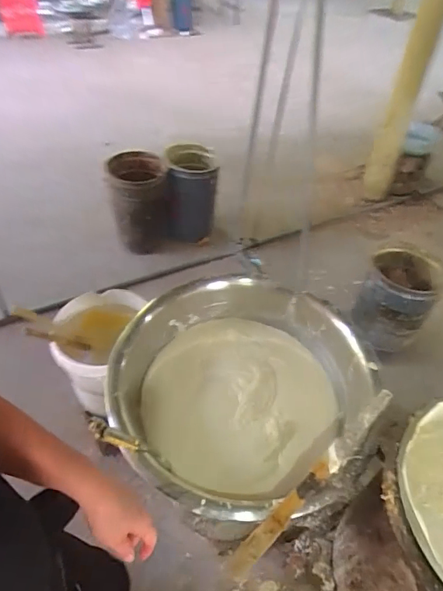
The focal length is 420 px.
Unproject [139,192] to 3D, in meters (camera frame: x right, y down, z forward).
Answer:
(-0.414, -0.519, 2.109)

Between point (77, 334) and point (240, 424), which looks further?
point (77, 334)

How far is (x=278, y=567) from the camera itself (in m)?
1.278

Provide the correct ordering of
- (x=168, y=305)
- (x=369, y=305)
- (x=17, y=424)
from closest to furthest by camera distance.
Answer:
(x=17, y=424)
(x=168, y=305)
(x=369, y=305)

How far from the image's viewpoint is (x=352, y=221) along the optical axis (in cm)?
251.5

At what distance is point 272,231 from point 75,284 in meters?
1.207

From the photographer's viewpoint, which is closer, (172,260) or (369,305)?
(369,305)

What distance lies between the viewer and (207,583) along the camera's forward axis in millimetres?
1238

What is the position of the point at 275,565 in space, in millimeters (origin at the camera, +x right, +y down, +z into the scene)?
(166, 828, 1283)

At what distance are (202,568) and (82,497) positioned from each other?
999 millimetres

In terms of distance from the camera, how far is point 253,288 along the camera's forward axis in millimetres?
1052

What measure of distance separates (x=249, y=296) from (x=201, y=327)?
14.4 cm

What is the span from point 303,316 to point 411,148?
6.638 ft

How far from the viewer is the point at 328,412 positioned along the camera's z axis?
948 millimetres

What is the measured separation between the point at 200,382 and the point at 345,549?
1.625ft

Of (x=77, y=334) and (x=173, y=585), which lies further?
(x=173, y=585)

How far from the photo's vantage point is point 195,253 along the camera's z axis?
88.58 inches

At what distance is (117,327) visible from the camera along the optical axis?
3.576 ft

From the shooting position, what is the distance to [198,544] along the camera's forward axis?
128.2 cm

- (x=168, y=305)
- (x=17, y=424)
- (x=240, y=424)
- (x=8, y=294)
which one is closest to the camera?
(x=17, y=424)

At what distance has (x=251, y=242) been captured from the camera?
2412 millimetres

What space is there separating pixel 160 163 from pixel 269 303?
54.99 inches

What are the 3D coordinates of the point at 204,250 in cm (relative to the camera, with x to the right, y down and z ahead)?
(-9.3, -24.8, 229.7)
